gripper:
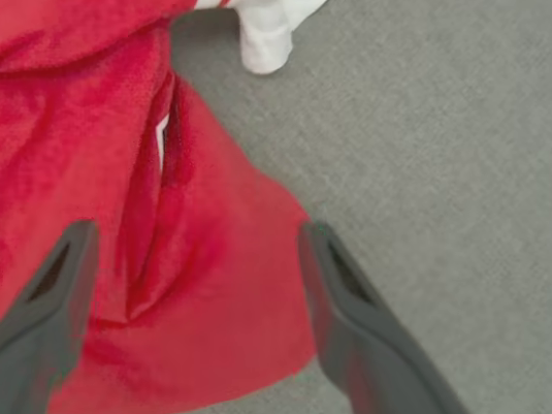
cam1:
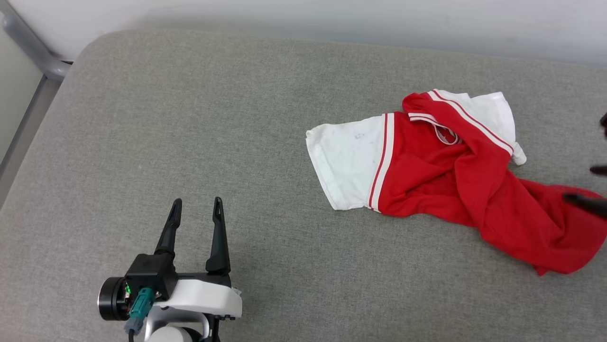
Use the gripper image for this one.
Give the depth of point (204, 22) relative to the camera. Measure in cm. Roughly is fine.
22

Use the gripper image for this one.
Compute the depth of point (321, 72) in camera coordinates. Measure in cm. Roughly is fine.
24

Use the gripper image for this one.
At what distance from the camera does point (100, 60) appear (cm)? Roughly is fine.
16

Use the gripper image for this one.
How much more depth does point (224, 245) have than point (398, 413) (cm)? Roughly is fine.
12

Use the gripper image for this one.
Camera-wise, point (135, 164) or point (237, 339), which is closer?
point (135, 164)

